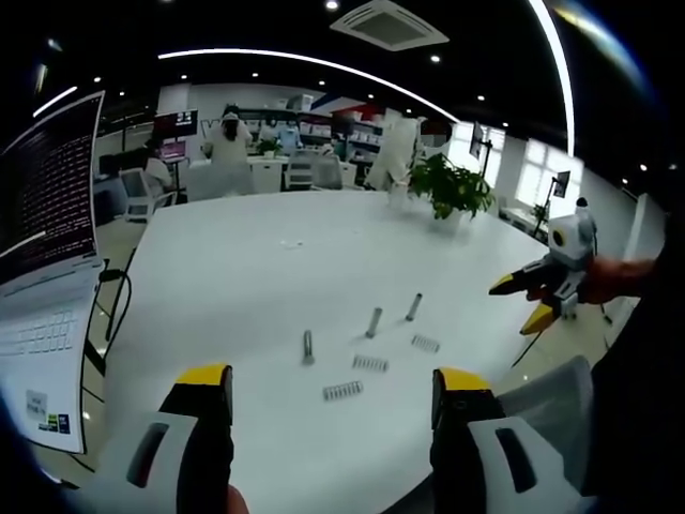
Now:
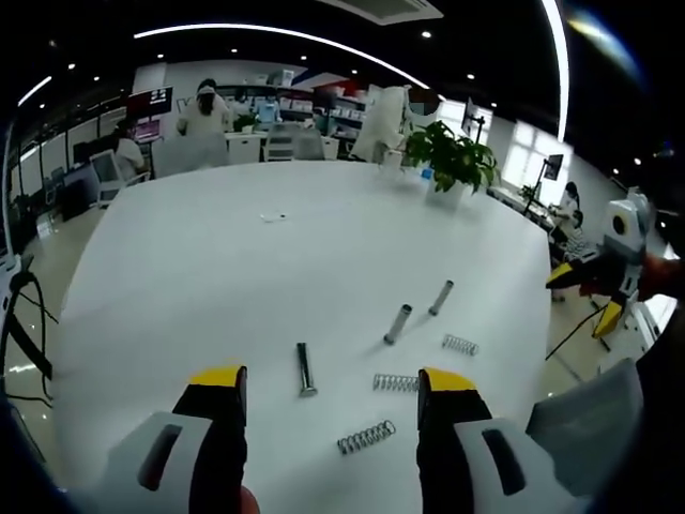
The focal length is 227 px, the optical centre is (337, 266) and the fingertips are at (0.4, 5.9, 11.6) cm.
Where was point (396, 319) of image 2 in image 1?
[372, 319]
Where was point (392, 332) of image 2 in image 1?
[371, 329]
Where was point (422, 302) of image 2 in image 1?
[400, 311]
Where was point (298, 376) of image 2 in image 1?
[302, 351]
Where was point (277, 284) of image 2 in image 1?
[293, 294]
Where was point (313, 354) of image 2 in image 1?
[315, 338]
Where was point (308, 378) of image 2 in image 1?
[310, 351]
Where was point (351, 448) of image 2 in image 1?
[332, 397]
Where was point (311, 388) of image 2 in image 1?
[311, 356]
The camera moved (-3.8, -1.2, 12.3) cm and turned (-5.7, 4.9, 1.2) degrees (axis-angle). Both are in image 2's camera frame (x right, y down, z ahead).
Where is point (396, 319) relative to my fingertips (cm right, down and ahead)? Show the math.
Same point in image 1: (372, 319)
Lens distortion: small
Corrected for the turn = (372, 319) rotated by (5.7, -4.9, -1.2) degrees = (353, 295)
Shift in x = 353 − 396 = -43 px
Pixels from centre = 353 − 337 = 16 px
Depth = (focal length × move right − pixels from centre × move ahead) / shift = (227 × (-3.8) − 16 × 12.3) / (-43) = (-862.6 − 196.8) / (-43) = -1059.4 / (-43) = 24.6 cm
Right of the camera ≈ 6.8 cm
Down from the camera ≈ 6.0 cm
Offset = (right, down, depth) − fingertips = (6.8, 6.0, 24.6) − (0.4, 5.9, 11.6) = (6.4, 0.1, 13.0) cm
Would closing now pinch that exact spot? no
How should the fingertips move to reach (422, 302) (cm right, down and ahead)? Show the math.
Same point in image 1: (400, 311)
Lens distortion: small
Corrected for the turn = (400, 311) rotated by (5.7, -4.9, -1.2) degrees = (379, 286)
Shift in x = 379 − 422 = -43 px
Pixels from centre = 379 − 337 = 42 px
Depth = (focal length × move right − pixels from centre × move ahead) / shift = (227 × (-3.8) − 42 × 12.3) / (-43) = (-862.6 − 516.6) / (-43) = -1379.2 / (-43) = 32.1 cm
Right of the camera ≈ 12.8 cm
Down from the camera ≈ 5.4 cm
Offset = (right, down, depth) − fingertips = (12.8, 5.4, 32.1) − (0.4, 5.9, 11.6) = (12.4, -0.5, 20.5) cm
Would closing now pinch that exact spot? no
